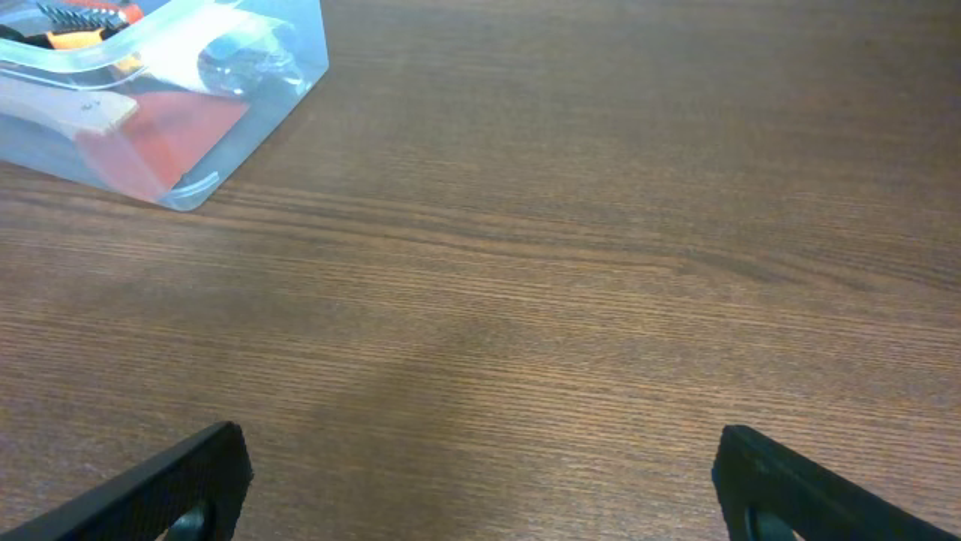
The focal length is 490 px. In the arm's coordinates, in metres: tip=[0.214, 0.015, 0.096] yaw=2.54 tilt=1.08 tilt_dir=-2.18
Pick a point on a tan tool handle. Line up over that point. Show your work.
Tan tool handle: pixel (71, 111)
Going straight down, the gripper lands at: (467, 539)
Error right in the picture ~ -0.197 m
Error up in the picture ~ 0.170 m
Picture right, in the arm's axes = (cos(yaw), sin(yaw)) = (cos(2.54), sin(2.54)) = (-0.824, 0.566)
Picture up, in the arm's axes = (-sin(yaw), cos(yaw)) = (-0.566, -0.824)
Move = error right * picture right + error up * picture up = -0.197 * (-0.824, 0.566) + 0.170 * (-0.566, -0.824) = (0.066, -0.252) m
Target = tip + move = (0.214, 0.015) + (0.066, -0.252) = (0.280, -0.237) m
Distance to move = sqrt(0.066**2 + (-0.252)**2) = 0.260 m
Already lined up (within 0.02 m)? 0.260 >= 0.02, so no
